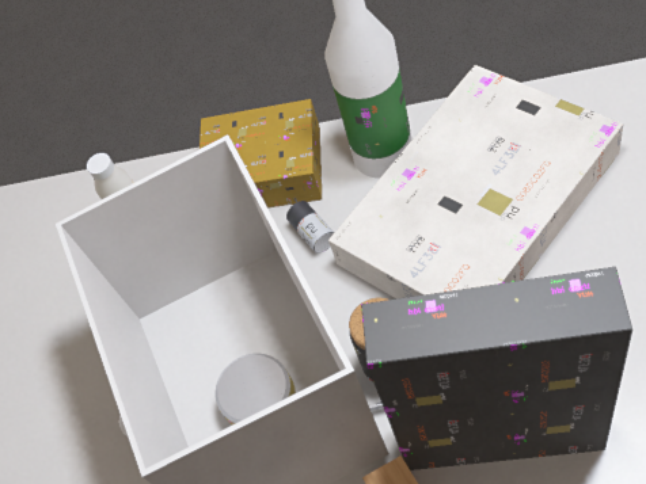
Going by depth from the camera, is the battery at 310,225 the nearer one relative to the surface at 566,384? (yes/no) No.
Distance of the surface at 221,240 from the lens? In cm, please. 101.5 cm.
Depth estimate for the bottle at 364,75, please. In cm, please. 94.8 cm.
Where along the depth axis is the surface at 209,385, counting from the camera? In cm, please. 99.4 cm.
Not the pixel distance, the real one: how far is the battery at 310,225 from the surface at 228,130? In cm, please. 17.6 cm.
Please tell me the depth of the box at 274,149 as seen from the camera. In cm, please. 108.6 cm.
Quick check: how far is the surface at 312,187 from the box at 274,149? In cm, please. 6.7 cm.
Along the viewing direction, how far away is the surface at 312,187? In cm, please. 108.0 cm.
